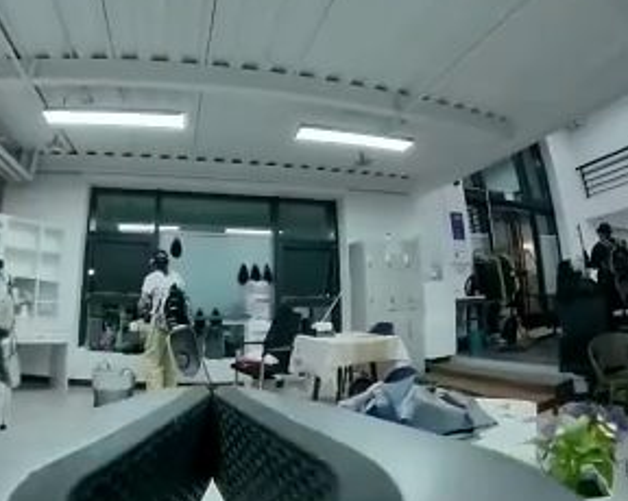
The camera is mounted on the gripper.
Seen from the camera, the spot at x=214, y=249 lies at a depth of 4.31 metres.
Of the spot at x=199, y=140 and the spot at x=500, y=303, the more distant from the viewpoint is the spot at x=500, y=303.
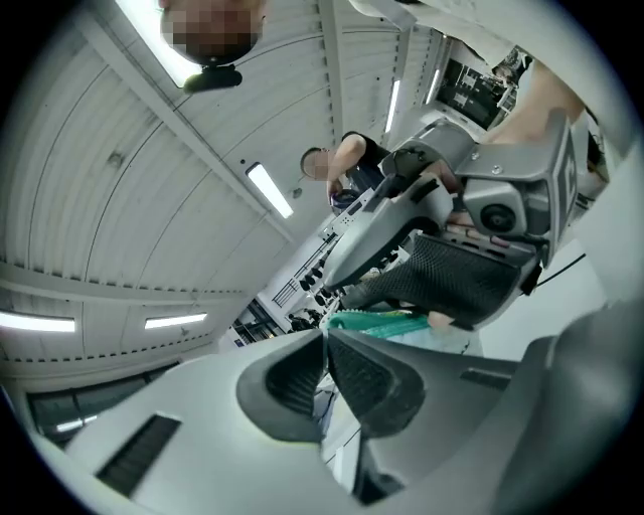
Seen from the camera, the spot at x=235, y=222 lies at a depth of 2.13 metres.
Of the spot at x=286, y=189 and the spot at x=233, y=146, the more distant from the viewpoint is the spot at x=286, y=189.
